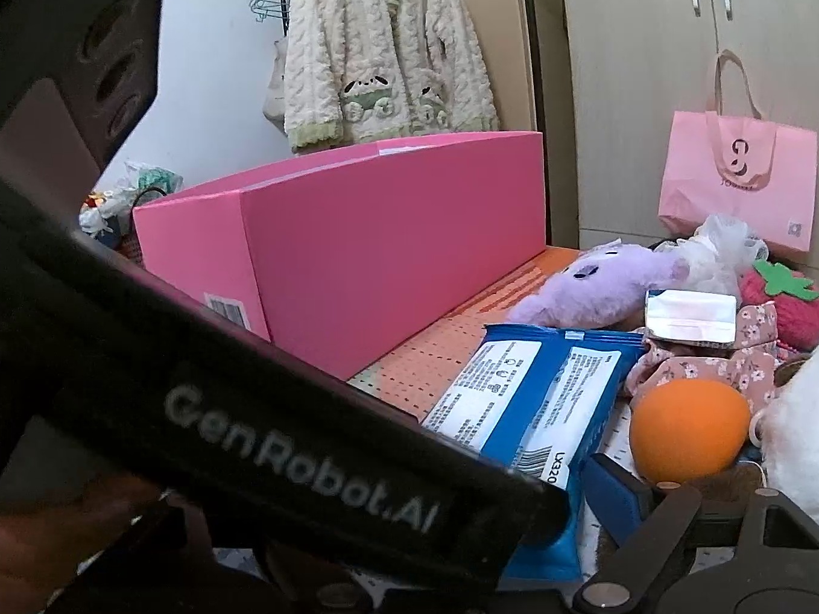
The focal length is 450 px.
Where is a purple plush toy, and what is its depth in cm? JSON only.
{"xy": [604, 287], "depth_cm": 21.6}
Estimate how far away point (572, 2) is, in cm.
77.1
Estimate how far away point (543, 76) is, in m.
1.055
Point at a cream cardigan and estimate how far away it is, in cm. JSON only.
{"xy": [383, 44], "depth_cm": 83.2}
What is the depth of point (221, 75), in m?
1.065
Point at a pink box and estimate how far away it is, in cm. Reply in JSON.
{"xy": [336, 254], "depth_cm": 18.8}
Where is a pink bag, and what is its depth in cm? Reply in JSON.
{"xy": [751, 170], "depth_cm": 68.4}
